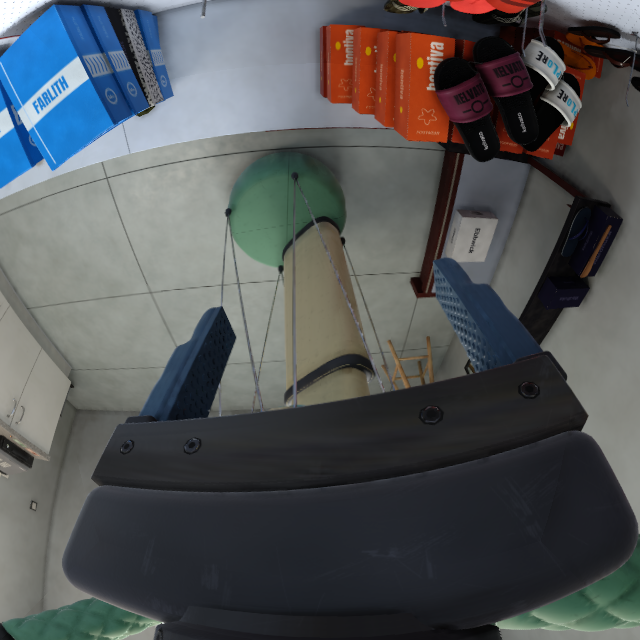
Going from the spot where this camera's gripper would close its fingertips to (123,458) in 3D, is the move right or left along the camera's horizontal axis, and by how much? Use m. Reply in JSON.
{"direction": "left", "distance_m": 0.052}

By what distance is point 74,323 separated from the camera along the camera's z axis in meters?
1.888

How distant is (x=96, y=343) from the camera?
205.9 centimetres

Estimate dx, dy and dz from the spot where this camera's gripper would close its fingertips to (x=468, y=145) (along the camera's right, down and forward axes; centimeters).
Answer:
(35.1, -40.8, 49.5)

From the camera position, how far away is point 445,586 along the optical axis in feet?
0.100

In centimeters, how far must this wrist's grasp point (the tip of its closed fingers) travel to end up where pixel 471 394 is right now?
10.1

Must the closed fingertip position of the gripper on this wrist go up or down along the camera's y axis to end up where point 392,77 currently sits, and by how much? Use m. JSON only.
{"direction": "up", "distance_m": 0.585}

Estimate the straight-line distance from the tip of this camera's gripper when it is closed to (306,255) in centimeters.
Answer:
109.3

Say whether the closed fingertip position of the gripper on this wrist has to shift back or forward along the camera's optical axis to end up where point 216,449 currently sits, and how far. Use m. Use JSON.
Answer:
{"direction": "back", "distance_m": 0.090}

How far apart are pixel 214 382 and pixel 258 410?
9.512 feet

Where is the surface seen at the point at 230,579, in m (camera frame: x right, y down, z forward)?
(-0.014, 0.040, 0.037)

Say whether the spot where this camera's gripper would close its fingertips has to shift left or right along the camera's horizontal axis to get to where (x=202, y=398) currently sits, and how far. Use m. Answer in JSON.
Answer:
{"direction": "left", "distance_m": 0.049}

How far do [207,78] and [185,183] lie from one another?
21.41 inches

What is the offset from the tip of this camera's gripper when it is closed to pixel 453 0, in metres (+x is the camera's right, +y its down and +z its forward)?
(0.186, -0.444, 0.123)

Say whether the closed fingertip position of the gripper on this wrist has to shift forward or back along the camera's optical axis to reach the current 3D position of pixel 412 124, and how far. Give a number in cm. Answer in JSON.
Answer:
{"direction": "forward", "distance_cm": 48.1}

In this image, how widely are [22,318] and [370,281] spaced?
2.469 m

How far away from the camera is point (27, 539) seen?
1.512 m

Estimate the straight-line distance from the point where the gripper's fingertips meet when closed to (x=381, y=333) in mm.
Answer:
2144

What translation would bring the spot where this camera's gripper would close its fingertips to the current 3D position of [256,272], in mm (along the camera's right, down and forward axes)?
(-355, -254, 1620)

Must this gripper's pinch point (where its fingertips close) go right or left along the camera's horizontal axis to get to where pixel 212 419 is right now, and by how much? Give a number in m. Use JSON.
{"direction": "left", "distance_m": 0.029}
